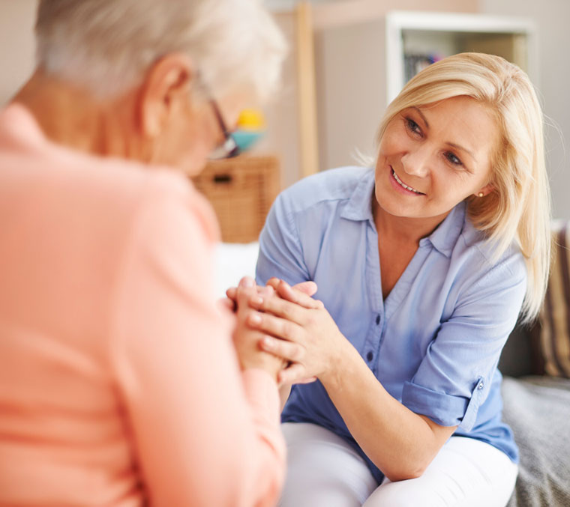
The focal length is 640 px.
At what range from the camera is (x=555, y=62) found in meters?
3.82

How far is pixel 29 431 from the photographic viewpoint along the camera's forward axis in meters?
0.63

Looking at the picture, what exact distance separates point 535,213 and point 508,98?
0.26 metres

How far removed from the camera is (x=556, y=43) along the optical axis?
150 inches

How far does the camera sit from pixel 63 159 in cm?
63

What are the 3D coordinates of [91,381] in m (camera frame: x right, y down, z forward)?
(-0.18, 0.12, 0.60)

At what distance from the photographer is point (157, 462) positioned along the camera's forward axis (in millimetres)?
633

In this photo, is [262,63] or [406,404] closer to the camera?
[262,63]

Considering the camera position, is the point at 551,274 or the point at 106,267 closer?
the point at 106,267

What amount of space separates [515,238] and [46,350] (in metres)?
1.06

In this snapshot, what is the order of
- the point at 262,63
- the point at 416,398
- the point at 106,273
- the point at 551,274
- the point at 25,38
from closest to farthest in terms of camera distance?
the point at 106,273 < the point at 262,63 < the point at 416,398 < the point at 551,274 < the point at 25,38

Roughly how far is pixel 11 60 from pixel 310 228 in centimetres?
244

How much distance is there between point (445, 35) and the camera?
12.5ft

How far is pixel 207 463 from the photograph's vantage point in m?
0.64

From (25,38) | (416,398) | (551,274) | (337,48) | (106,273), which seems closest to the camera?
(106,273)

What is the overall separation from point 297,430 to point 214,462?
33.2 inches

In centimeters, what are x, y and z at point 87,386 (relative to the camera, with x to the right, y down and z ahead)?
(-19, 13, 61)

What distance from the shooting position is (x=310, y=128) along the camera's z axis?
13.2 ft

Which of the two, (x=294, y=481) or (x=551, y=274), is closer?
(x=294, y=481)

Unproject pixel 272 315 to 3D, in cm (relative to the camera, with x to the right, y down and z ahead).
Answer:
(-2, 11, 113)

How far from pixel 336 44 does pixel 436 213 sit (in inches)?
115

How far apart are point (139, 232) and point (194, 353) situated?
13 centimetres

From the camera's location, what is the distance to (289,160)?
4.47 metres
